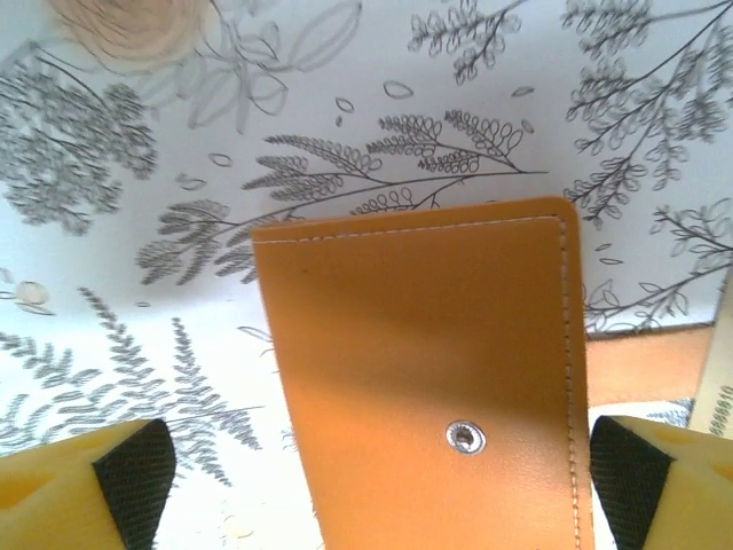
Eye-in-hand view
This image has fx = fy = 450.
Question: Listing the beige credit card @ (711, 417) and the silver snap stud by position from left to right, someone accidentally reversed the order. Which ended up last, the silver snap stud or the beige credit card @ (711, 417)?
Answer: The silver snap stud.

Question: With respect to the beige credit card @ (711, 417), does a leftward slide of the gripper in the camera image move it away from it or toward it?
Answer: Away from it.

